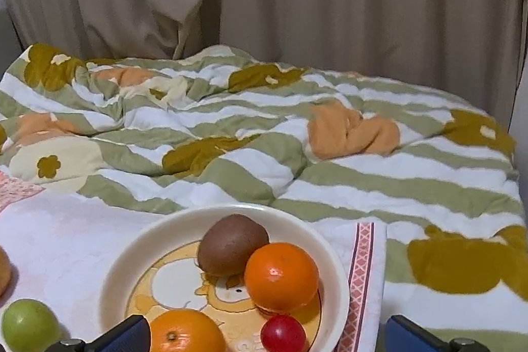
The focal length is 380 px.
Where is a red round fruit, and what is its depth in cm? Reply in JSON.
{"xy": [283, 335], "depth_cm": 25.7}
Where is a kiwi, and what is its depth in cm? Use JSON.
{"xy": [229, 243], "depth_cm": 31.2}
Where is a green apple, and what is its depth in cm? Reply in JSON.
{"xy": [31, 328], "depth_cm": 24.8}
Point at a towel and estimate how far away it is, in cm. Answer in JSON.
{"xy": [62, 243], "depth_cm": 37.6}
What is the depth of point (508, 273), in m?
0.409
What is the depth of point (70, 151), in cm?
82.0
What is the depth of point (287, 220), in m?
0.338
